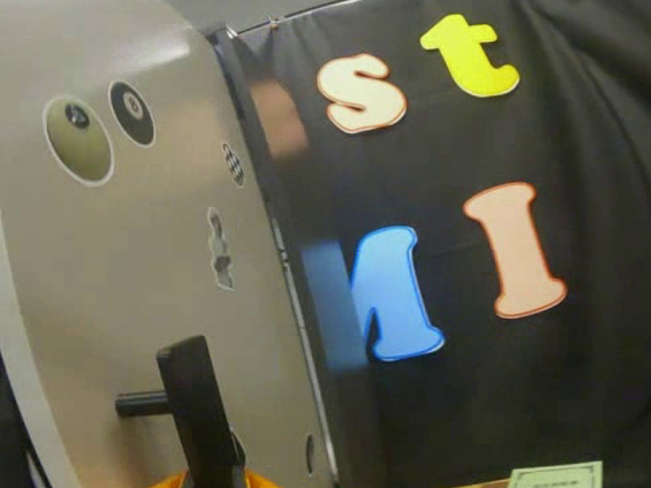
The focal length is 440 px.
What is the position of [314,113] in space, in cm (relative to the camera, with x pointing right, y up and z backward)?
(-1.4, 35.5, -99.1)

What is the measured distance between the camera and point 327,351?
1.453 feet

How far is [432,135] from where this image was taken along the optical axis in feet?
3.037

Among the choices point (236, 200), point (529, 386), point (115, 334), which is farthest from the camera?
point (529, 386)

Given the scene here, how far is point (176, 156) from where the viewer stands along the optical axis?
0.796 ft

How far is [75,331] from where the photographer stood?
11.1cm

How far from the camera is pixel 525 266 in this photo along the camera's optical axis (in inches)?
33.14

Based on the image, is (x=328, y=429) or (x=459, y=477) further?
(x=459, y=477)

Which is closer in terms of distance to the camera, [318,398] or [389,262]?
[318,398]

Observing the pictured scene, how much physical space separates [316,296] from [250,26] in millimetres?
1071

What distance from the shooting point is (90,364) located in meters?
0.112

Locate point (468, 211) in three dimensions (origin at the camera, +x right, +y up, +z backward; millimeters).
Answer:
(310, 83, -885)

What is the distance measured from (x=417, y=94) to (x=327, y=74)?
23.1cm

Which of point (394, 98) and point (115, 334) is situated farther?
point (394, 98)

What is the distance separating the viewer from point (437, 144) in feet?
3.018

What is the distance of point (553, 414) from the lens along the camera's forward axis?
30.71 inches

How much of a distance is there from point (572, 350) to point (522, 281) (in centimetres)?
20.4

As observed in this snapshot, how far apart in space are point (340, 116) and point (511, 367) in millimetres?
732

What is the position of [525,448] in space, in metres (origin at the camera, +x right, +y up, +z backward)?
(0.480, -0.479, -0.784)

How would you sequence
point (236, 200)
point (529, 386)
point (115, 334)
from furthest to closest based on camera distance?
point (529, 386) → point (236, 200) → point (115, 334)

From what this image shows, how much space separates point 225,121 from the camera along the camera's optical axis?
0.390m

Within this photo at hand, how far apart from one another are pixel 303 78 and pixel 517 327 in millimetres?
818

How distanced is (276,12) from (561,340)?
121.7 centimetres
